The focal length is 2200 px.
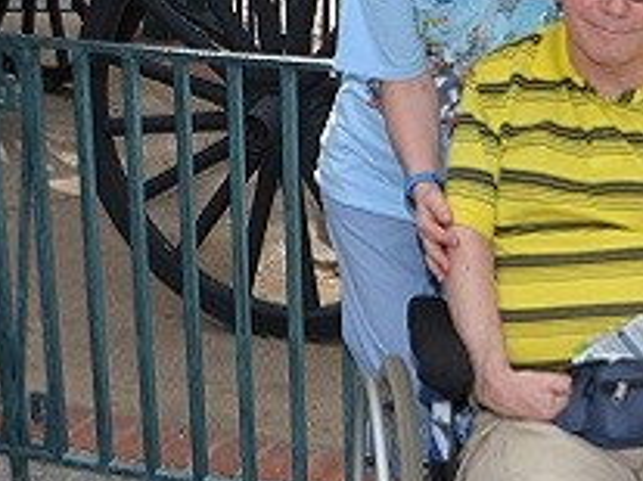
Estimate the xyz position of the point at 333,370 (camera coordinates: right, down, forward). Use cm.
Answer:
(3, 34, 575)

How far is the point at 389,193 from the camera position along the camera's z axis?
12.5ft

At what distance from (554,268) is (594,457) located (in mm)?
311

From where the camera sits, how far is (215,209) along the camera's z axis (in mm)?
5925

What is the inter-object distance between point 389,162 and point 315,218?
3.26 meters

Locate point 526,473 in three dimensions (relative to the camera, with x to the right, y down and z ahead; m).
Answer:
(0.30, 0.34, 3.20)

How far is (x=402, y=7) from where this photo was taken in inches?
143

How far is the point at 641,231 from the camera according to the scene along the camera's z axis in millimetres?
3386

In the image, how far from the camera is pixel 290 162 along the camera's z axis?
4367 millimetres

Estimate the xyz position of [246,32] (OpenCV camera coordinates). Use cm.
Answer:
(-19, -55, 600)

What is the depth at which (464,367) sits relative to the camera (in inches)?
129

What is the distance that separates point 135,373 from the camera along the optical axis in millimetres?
5780

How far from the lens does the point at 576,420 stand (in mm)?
3304

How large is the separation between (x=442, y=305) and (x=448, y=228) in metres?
0.12

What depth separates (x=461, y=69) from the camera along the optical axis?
3700mm
